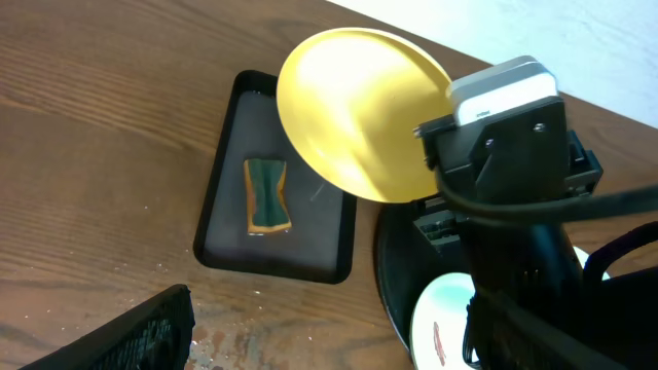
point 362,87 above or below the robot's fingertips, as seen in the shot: above
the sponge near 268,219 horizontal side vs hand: left
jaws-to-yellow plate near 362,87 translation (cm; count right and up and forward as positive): 2.6, 2.2, 22.1
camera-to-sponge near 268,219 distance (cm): 41.9
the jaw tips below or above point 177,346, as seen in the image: above
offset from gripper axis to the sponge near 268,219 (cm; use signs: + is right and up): -8.0, -15.0
